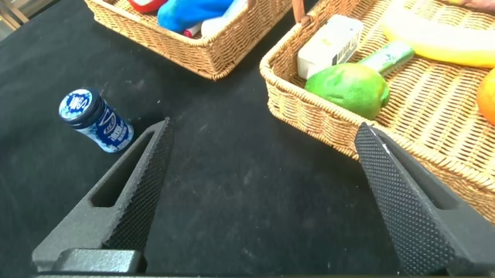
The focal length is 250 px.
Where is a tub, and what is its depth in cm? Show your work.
Location: (97, 122)
Edges: (83, 133), (110, 107)
Size in pixels = √((110 − 83)² + (133 − 107)²) = 37 px
Actual size ≈ 4.4 cm
Depth = focal length × actual size / size in pixels = 250 × 4.4 / 37 = 29.7 cm
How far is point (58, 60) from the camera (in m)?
0.483
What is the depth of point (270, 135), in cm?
30.1
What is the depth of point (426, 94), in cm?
27.9
